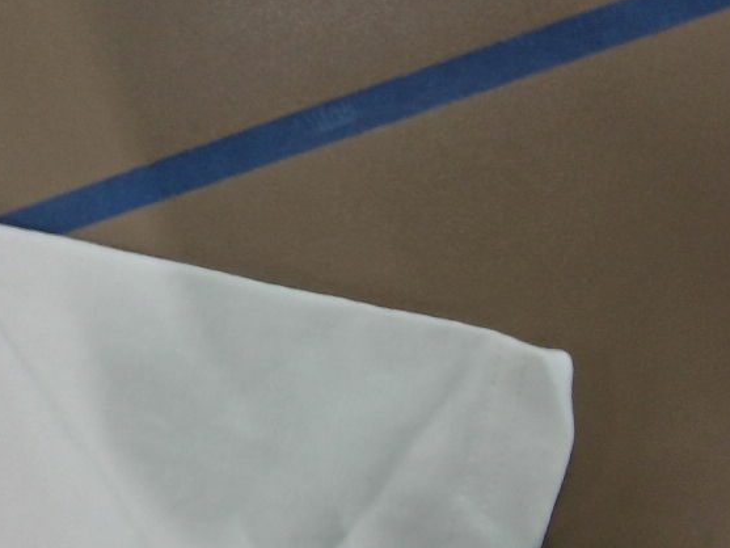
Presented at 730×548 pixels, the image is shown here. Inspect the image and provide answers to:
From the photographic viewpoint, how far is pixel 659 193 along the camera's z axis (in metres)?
0.144

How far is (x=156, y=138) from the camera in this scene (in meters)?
0.158

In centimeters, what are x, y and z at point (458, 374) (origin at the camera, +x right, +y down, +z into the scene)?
(2.3, 2.5, 15.0)

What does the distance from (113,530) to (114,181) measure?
91mm

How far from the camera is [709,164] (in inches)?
5.61

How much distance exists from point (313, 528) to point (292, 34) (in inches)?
4.94

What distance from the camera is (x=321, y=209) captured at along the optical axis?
154mm

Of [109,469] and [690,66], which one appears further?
[109,469]

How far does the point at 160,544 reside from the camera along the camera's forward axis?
161 millimetres

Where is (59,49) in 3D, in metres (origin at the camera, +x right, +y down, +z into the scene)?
(-0.079, -0.059, 0.159)

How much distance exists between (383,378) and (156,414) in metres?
0.060

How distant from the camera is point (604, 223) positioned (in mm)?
146

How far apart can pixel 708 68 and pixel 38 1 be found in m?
0.170

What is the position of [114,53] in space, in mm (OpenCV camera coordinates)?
(-65, -57, 158)

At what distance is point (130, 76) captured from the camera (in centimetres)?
15.7

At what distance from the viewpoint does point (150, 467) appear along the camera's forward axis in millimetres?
161

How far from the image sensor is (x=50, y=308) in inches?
6.36

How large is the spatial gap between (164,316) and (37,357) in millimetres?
36

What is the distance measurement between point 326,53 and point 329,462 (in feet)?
0.339
